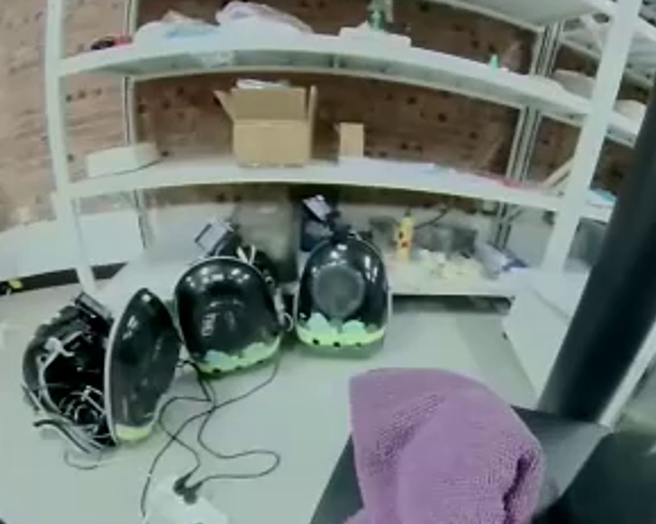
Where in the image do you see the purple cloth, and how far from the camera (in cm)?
(446, 468), 8.7 cm

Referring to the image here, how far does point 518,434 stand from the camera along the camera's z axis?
8.2 cm

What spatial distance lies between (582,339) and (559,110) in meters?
1.781

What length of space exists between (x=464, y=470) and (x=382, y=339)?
1179mm

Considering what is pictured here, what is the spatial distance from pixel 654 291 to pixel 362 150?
1.379 metres

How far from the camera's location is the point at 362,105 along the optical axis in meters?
1.822

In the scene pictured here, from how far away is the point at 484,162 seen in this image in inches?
74.65

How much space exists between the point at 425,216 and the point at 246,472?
1602 mm

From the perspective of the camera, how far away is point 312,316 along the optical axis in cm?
119.9

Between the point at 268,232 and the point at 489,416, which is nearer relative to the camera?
the point at 489,416

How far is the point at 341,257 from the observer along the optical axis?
1.186 m

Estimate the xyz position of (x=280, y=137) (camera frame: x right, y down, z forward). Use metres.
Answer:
(-0.167, -0.410, 1.231)

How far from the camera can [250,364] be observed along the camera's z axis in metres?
1.155

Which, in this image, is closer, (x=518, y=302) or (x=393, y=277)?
(x=518, y=302)

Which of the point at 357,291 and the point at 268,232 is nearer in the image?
the point at 357,291

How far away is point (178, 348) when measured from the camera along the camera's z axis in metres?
0.999

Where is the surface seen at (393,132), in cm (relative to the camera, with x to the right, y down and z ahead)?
(31.1, -69.2, 187.2)

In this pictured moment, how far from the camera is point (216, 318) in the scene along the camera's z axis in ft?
3.451
